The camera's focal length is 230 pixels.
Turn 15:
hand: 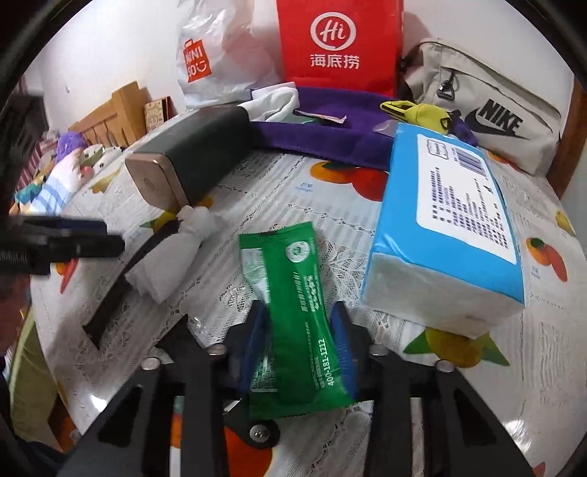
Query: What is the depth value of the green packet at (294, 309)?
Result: I'd estimate 12.2 cm.
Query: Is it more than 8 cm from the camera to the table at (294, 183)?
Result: yes
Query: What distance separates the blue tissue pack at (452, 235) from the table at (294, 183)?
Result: Estimated: 15.2 cm.
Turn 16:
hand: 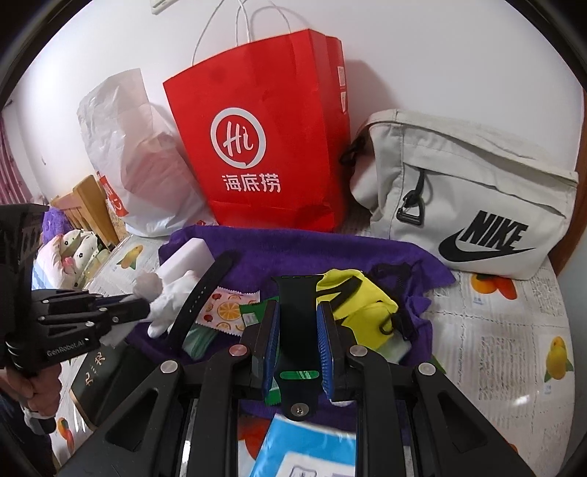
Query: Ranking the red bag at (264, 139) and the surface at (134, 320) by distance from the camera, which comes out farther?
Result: The red bag at (264, 139), by depth.
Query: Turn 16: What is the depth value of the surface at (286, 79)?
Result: Depth: 18.3 cm.
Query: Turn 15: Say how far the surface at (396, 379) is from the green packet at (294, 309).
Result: approx 7.1 cm
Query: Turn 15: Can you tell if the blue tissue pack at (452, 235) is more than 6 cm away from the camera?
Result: yes
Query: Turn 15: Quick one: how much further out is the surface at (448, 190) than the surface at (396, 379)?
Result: 4.4 cm.
